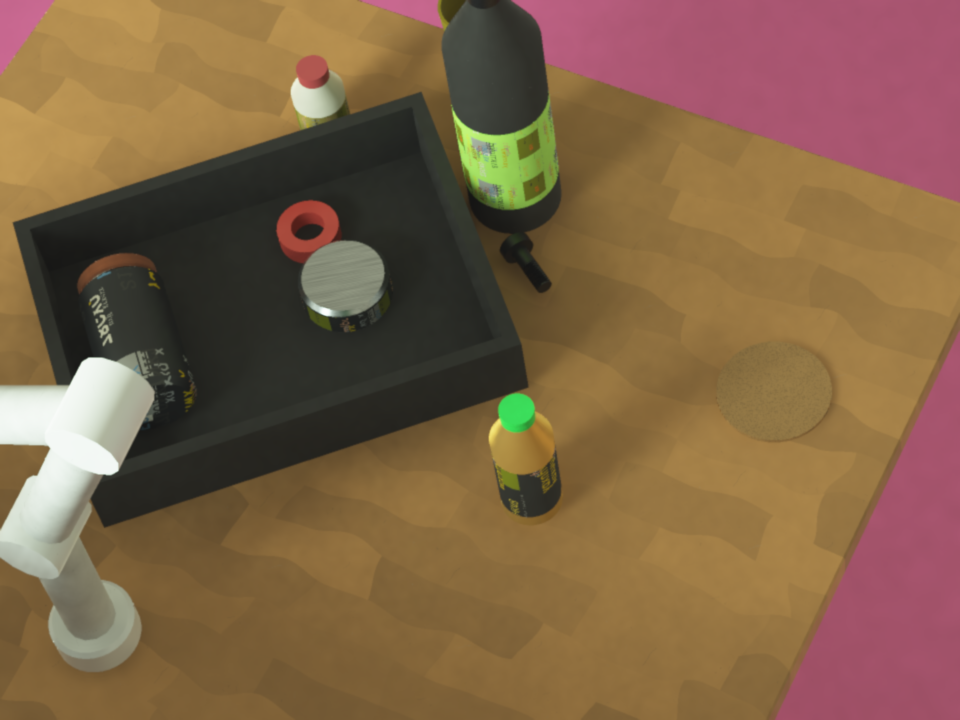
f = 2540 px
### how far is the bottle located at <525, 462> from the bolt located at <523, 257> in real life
0.28 metres.

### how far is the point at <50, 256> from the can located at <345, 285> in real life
0.29 metres.

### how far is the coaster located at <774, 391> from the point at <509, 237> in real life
0.29 metres.

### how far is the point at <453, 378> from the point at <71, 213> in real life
0.40 metres.

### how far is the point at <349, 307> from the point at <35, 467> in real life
0.32 metres.

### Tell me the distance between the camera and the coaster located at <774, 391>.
2.26 metres.

